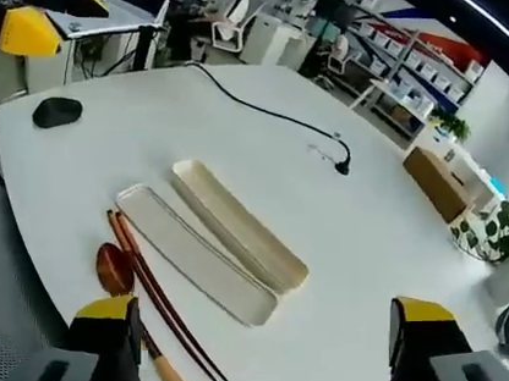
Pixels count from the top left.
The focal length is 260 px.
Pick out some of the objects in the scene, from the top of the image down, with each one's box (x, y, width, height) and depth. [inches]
- white office chair: [314, 51, 46, 39], 177.3 in
- black computer mouse: [33, 96, 50, 32], 13.1 in
- green potted plant: [431, 106, 40, 37], 101.8 in
- cardboard box: [404, 148, 66, 75], 27.4 in
- white rectangular tray: [173, 160, 135, 134], 13.8 in
- white rectangular tray: [117, 184, 162, 142], 11.3 in

